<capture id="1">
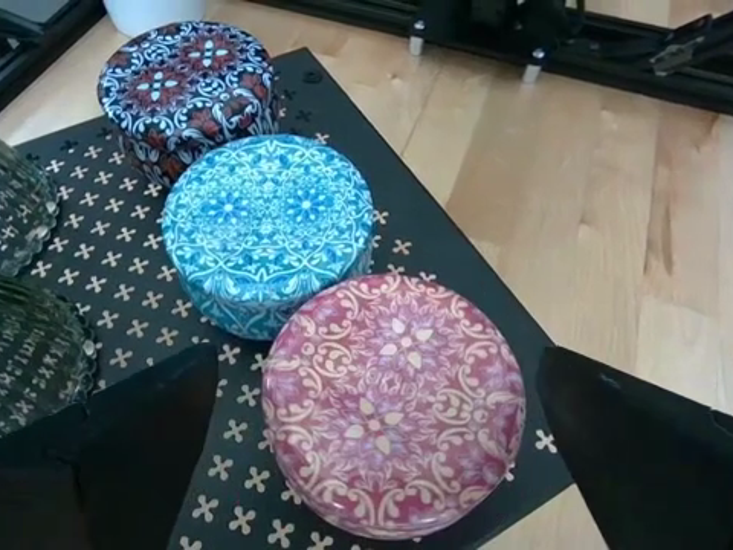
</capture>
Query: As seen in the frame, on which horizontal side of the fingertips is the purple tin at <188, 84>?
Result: Left
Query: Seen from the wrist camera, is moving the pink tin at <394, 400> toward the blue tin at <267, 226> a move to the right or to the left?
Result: Left
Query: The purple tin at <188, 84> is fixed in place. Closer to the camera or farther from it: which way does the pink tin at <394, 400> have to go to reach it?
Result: Farther
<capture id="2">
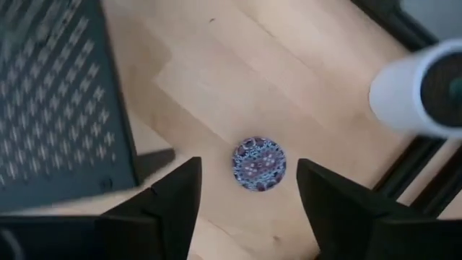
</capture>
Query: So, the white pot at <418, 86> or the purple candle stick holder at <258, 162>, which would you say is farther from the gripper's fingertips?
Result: The white pot
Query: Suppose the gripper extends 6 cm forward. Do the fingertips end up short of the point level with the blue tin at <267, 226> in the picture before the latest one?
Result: No
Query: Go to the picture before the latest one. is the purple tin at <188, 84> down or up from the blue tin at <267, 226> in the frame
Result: Up
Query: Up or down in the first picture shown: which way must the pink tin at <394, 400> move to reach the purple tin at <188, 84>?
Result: Up
